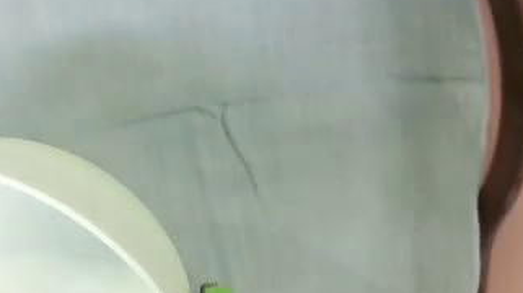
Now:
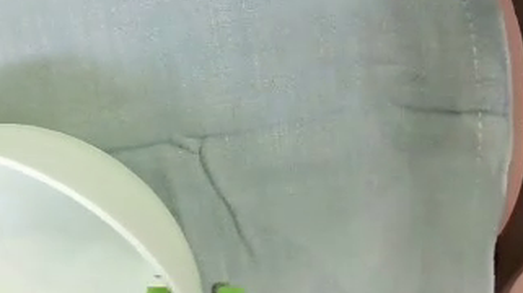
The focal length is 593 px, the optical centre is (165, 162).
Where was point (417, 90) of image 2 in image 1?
[406, 61]
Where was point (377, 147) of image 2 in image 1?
[372, 111]
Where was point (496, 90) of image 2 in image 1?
[473, 61]
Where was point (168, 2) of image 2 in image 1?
out of view
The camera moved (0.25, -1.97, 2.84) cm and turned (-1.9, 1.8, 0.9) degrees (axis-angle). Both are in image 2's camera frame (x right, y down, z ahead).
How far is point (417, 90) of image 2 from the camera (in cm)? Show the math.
Match in image 1: (406, 61)
Lens distortion: too large to triangulate
Depth by eye ≈ 14.9 cm
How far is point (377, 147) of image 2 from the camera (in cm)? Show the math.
Match in image 1: (372, 111)
Lens distortion: too large to triangulate
Depth by eye ≈ 15.9 cm
